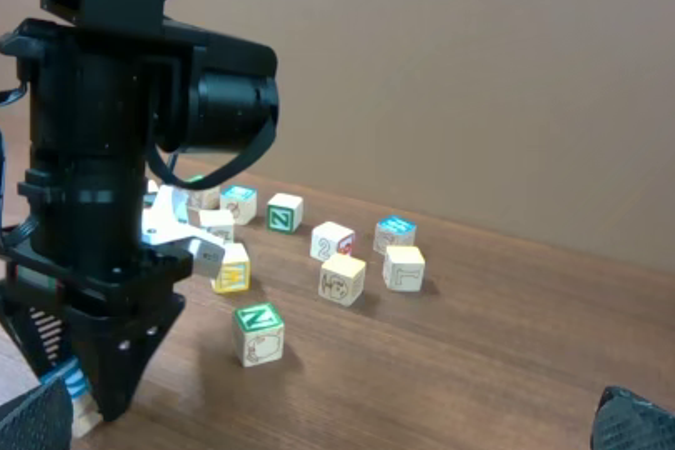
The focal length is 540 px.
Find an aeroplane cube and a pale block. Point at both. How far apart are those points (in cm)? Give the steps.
Aeroplane cube: at (259, 324), depth: about 37.5 cm
Pale block: at (402, 265), depth: about 47.8 cm
Gap in the image plane: about 11.6 cm
Depth gap = 47.8 - 37.5 = 10.3 cm
Straight-line distance = sqrt(gap in the image plane^2 + depth gap^2) = sqrt(11.6^2 + 10.3^2) = 15.5 cm
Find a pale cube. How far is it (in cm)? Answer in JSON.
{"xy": [284, 205], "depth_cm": 56.4}
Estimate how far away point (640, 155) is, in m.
0.54
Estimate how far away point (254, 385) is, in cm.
36.1
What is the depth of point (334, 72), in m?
0.63
